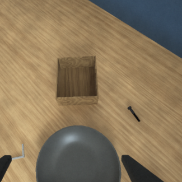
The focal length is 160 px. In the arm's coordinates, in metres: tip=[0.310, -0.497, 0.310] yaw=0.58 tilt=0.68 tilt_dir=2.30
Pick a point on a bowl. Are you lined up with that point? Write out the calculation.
Bowl: pixel (78, 165)
Spot straight below the gripper: (80, 161)
Offset right in the picture ≈ -0.005 m
Offset up in the picture ≈ -0.008 m
Picture right, in the arm's axes = (cos(yaw), sin(yaw)) = (cos(0.58), sin(0.58)) = (0.836, 0.548)
Picture up, in the arm's axes = (-sin(yaw), cos(yaw)) = (-0.548, 0.836)
Move = offset right × picture right + offset up × picture up = -0.005 × (0.836, 0.548) + (-0.008) × (-0.548, 0.836) = (0.000, -0.009) m
Goal = tip + move = (0.310, -0.497) + (0.000, -0.009) = (0.310, -0.506) m
Length of the move = √(0.000² + (-0.009)²) = 0.009 m
Lined up (within 0.02 m)? 0.009 < 0.02, so yes
